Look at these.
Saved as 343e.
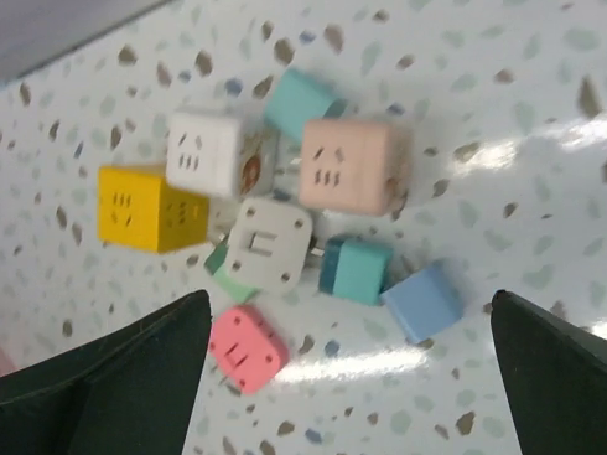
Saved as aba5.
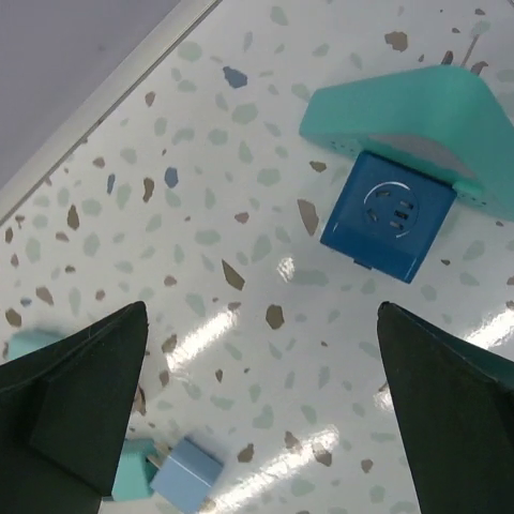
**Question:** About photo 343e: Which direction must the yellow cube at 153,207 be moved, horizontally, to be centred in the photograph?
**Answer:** right

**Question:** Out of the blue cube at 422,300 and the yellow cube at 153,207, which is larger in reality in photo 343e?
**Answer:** yellow cube

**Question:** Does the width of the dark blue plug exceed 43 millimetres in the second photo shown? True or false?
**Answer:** true

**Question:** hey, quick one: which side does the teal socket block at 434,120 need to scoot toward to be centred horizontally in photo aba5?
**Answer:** left

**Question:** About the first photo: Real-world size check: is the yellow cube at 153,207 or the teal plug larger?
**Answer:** yellow cube

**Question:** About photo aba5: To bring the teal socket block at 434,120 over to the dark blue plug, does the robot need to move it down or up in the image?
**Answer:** down

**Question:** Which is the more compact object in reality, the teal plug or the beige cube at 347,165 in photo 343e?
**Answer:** teal plug

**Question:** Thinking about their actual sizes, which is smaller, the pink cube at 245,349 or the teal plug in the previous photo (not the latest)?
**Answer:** teal plug

